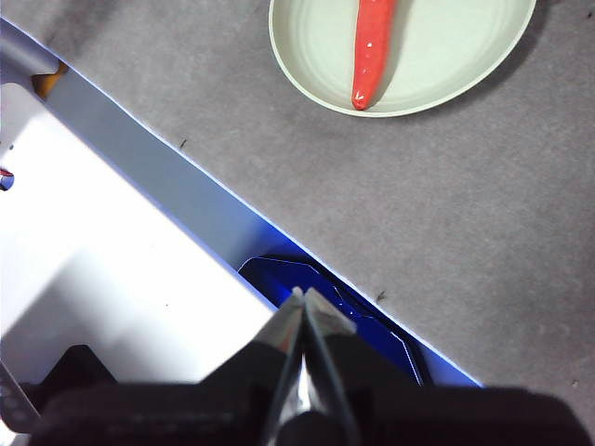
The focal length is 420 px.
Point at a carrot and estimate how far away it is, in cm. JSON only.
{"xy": [375, 14], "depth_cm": 31.5}
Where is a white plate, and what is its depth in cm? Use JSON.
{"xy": [449, 42], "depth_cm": 32.1}
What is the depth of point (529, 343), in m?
0.27
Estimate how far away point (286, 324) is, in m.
0.11
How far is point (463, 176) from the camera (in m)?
0.30
